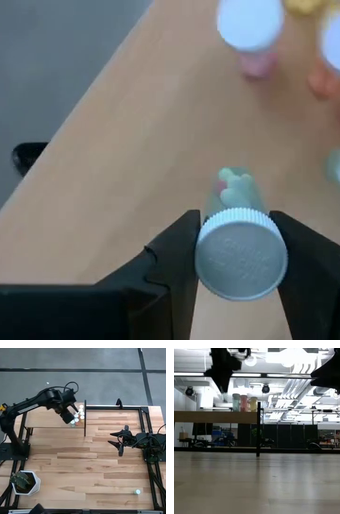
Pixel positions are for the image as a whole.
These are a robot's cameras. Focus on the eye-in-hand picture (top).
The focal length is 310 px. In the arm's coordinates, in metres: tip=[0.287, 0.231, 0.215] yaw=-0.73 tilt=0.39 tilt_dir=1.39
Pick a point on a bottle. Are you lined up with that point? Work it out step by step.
Bottle: at (238, 250)
Where the gripper would land: (239, 225)
Offset right in the image ≈ 0.003 m
Offset up in the image ≈ -0.001 m
Image right, in the arm's axes = (cos(yaw), sin(yaw)) = (cos(-0.73), sin(-0.73)) = (0.745, -0.667)
Image up, in the arm's axes = (-sin(yaw), cos(yaw)) = (0.667, 0.745)
Move = offset right · image right + offset up · image up = 0.003 · (0.745, -0.667) + (-0.001) · (0.667, 0.745) = (0.002, -0.003) m
Target = tip + move = (0.287, 0.231) + (0.002, -0.003) = (0.289, 0.228) m
Distance to move = √(0.002² + (-0.003)²) = 0.004 m
Lined up (within 0.02 m)? 0.004 < 0.02, so yes
